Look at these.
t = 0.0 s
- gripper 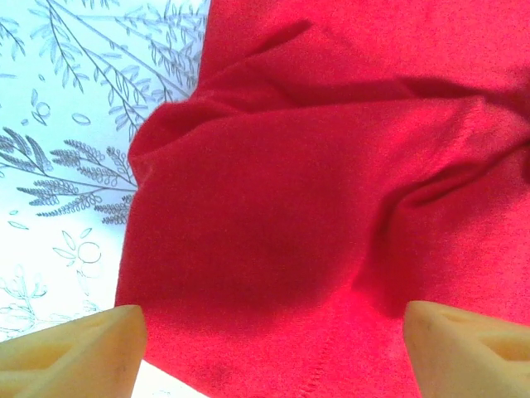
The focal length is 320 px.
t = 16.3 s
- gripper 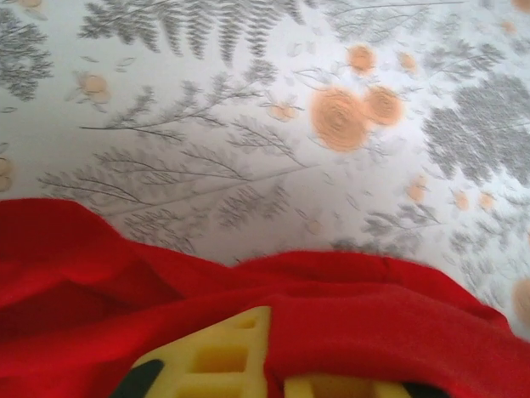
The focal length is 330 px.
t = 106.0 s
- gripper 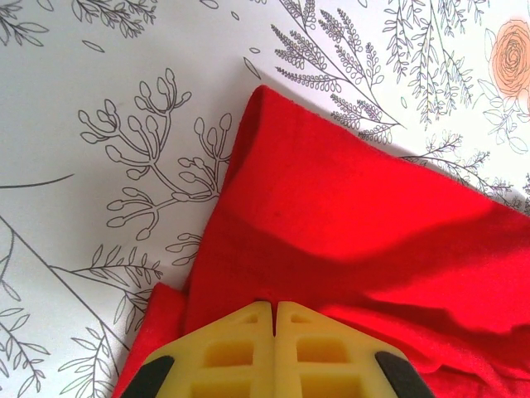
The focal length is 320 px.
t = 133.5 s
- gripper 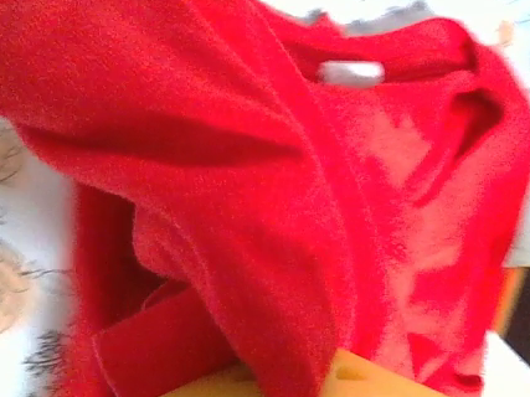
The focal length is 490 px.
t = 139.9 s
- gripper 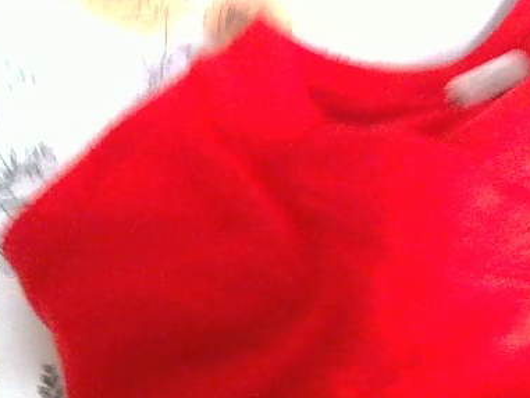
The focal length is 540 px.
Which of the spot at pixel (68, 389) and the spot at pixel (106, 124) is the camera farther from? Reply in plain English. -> Seen from the camera, of the spot at pixel (68, 389) and the spot at pixel (106, 124) the further one is the spot at pixel (106, 124).
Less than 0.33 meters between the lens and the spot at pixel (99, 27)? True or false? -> True
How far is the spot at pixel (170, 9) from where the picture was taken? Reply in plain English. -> The distance between the lens and the spot at pixel (170, 9) is 0.170 meters.
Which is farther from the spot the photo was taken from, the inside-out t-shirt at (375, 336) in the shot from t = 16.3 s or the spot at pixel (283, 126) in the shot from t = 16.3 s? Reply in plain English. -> For the inside-out t-shirt at (375, 336) in the shot from t = 16.3 s versus the spot at pixel (283, 126) in the shot from t = 16.3 s, the deeper object is the spot at pixel (283, 126) in the shot from t = 16.3 s.
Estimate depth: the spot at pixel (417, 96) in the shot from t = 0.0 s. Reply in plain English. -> The image puts the spot at pixel (417, 96) in the shot from t = 0.0 s at a depth of 0.151 meters.
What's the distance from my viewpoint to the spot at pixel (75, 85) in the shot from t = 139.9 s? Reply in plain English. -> The spot at pixel (75, 85) in the shot from t = 139.9 s has a depth from the camera of 0.156 meters.
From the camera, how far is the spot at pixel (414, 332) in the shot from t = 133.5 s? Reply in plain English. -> The depth of the spot at pixel (414, 332) in the shot from t = 133.5 s is 0.196 meters.
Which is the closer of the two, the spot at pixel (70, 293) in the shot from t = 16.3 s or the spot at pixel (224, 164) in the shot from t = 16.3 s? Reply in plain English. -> Looking at the spot at pixel (70, 293) in the shot from t = 16.3 s and the spot at pixel (224, 164) in the shot from t = 16.3 s, what sits nearer the lens is the spot at pixel (70, 293) in the shot from t = 16.3 s.
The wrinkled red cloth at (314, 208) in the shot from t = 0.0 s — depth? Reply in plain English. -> The wrinkled red cloth at (314, 208) in the shot from t = 0.0 s is at a depth of 0.115 meters.
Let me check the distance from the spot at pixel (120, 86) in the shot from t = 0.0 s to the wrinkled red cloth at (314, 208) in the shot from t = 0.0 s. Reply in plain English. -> Taking depth into account, the spot at pixel (120, 86) in the shot from t = 0.0 s and the wrinkled red cloth at (314, 208) in the shot from t = 0.0 s are 0.104 meters apart.
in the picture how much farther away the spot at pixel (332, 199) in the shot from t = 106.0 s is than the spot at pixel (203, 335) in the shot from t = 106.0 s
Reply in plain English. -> Along the optical axis, the spot at pixel (332, 199) in the shot from t = 106.0 s is offset behind the spot at pixel (203, 335) in the shot from t = 106.0 s by 0.053 meters.
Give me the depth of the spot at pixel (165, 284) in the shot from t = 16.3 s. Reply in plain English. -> The spot at pixel (165, 284) in the shot from t = 16.3 s sits 0.159 meters from the camera.
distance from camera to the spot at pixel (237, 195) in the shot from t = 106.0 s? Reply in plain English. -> The camera is separated from the spot at pixel (237, 195) in the shot from t = 106.0 s by 0.112 meters.
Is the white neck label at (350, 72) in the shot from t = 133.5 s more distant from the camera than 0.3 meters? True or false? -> False
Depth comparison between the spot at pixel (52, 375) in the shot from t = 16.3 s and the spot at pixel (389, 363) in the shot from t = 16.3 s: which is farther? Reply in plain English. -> Of the spot at pixel (52, 375) in the shot from t = 16.3 s and the spot at pixel (389, 363) in the shot from t = 16.3 s, the camera is farther from the spot at pixel (52, 375) in the shot from t = 16.3 s.
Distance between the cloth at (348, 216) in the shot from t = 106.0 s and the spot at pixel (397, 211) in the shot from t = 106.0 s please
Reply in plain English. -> The straight-line distance between the cloth at (348, 216) in the shot from t = 106.0 s and the spot at pixel (397, 211) in the shot from t = 106.0 s is 0.027 meters.
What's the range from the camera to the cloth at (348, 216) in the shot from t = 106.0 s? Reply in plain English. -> The camera sees the cloth at (348, 216) in the shot from t = 106.0 s at a depth of 0.130 meters.
